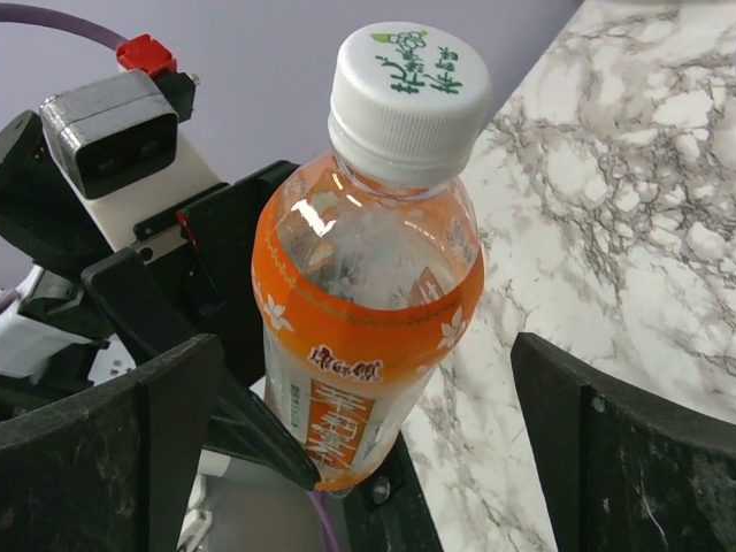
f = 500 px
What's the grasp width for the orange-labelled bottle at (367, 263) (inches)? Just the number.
2.3
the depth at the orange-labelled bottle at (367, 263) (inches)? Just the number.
4.4
